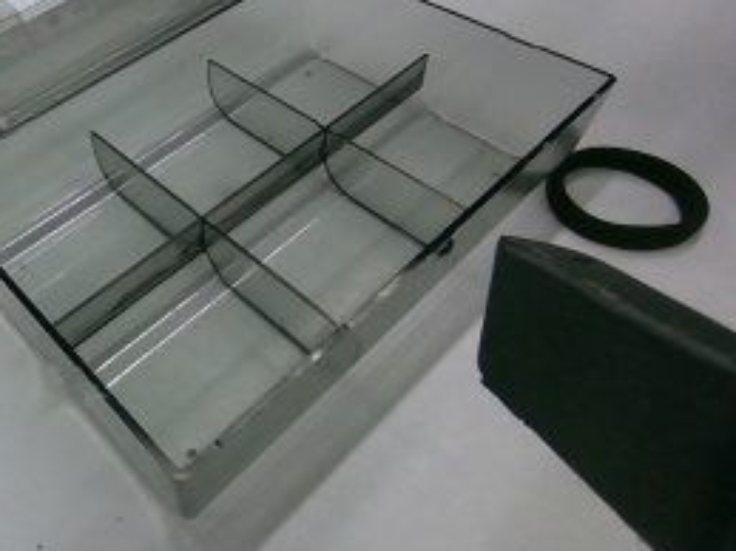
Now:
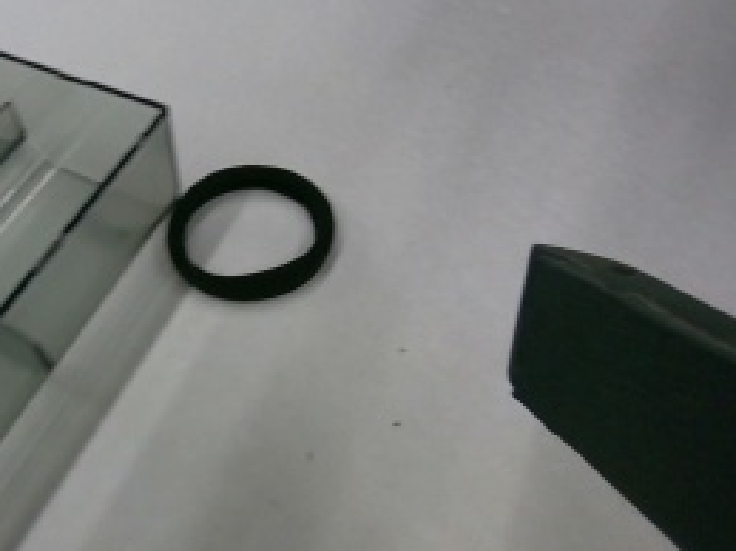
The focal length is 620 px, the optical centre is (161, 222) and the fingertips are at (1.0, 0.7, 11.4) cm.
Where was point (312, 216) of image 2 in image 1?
[677, 202]
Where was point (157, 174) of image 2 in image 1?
[578, 130]
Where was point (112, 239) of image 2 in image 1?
[522, 181]
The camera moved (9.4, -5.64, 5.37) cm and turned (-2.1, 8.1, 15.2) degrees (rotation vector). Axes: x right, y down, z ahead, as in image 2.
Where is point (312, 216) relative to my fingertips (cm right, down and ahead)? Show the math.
Same point in image 1: (677, 202)
Lens distortion: small
Corrected for the turn = (677, 202) rotated by (2.1, -8.1, -15.2) degrees = (523, 71)
Parallax in x = 523 - 312 = 211 px
Pixels from centre = 523 - 161 = 362 px
Depth = (focal length × move right - pixels from centre × move ahead) / parallax = (620 × 9.4 - 362 × 5.37) / 211 = (5828 - 1943.94) / 211 = 3884.06 / 211 = 18.4 cm
Right of the camera = (x - centre x) × depth / focal length = (312 - 161) × 18.4 / 620 = 4.5 cm
Down from the camera = (y - centre y) × depth / focal length = (216 - 222) × 18.4 / 620 = -0.2 cm
Offset = (right, down, depth) - fingertips = (4.5, -0.2, 18.4) - (1.0, 0.7, 11.4) = (3.5, -0.9, 7.0) cm
Between the fingers? no
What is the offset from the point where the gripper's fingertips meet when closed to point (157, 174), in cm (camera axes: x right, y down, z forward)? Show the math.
Same point in image 1: (578, 130)
Lens distortion: small
Corrected for the turn = (578, 130) rotated by (2.1, -8.1, -15.2) degrees = (427, 26)
Parallax in x = 427 - 157 = 270 px
Pixels from centre = 427 - 161 = 266 px
Depth = (focal length × move right - pixels from centre × move ahead) / parallax = (620 × 9.4 - 266 × 5.37) / 270 = (5828 - 1428.42) / 270 = 4399.58 / 270 = 16.3 cm
Right of the camera = (x - centre x) × depth / focal length = (157 - 161) × 16.3 / 620 = -0.1 cm
Down from the camera = (y - centre y) × depth / focal length = (174 - 222) × 16.3 / 620 = -1.3 cm
Offset = (right, down, depth) - fingertips = (-0.1, -1.3, 16.3) - (1.0, 0.7, 11.4) = (-1.1, -2.0, 4.9) cm
Between the fingers? no
